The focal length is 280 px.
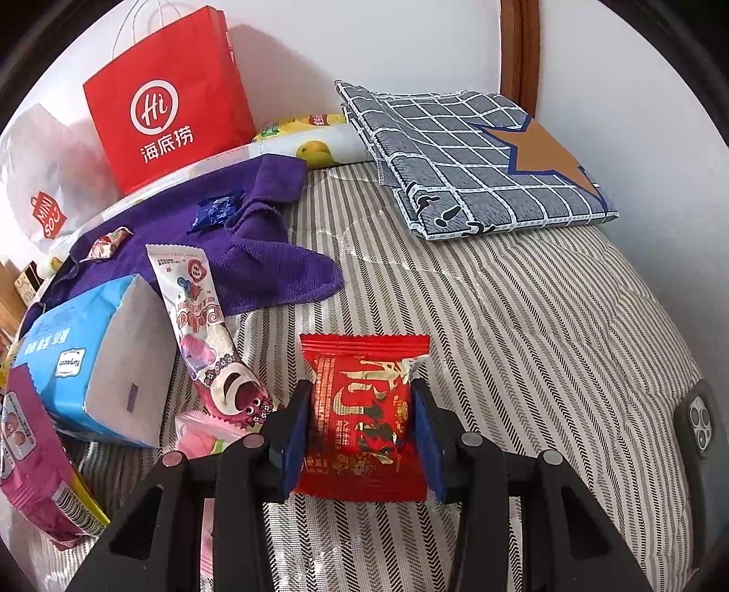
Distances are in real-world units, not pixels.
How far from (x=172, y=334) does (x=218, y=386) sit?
0.078 metres

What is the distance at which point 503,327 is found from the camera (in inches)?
5.66

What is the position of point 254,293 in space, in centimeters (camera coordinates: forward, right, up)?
(15.9, -6.3, 1.4)

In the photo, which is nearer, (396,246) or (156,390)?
(156,390)

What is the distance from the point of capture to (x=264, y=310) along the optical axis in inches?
6.50

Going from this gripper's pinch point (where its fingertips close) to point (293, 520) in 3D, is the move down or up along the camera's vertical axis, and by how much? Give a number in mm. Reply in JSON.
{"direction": "down", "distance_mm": 47}

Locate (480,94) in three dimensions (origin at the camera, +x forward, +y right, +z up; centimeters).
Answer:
(29.1, 18.0, 33.3)

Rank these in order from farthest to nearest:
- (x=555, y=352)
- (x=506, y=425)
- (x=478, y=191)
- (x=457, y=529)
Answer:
1. (x=478, y=191)
2. (x=555, y=352)
3. (x=506, y=425)
4. (x=457, y=529)

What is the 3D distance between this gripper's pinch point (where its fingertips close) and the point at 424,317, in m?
0.055

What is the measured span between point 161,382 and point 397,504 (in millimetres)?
138

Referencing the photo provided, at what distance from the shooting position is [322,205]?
9.78 inches

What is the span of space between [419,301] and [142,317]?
0.523ft

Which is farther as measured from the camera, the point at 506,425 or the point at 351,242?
the point at 351,242

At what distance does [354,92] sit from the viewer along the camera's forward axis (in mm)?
254

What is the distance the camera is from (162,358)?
0.439 ft

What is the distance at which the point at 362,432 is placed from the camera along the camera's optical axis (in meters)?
0.096

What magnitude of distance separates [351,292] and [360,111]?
20.4 centimetres

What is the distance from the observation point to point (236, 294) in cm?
15.6

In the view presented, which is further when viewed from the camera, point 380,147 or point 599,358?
point 380,147

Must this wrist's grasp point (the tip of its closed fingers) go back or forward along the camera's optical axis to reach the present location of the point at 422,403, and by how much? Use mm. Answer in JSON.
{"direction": "back", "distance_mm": 34}

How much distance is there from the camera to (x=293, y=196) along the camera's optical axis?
0.239 m

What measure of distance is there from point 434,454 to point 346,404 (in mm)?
40

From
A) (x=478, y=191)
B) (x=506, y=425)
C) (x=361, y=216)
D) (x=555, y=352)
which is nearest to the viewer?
(x=506, y=425)

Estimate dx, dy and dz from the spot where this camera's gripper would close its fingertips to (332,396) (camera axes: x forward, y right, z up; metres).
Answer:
(-0.026, -0.012, 0.006)

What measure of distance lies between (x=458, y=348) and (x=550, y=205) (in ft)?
0.547

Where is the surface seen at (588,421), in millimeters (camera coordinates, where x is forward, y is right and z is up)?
(100, 117, -54)

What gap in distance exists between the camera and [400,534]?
0.085 meters
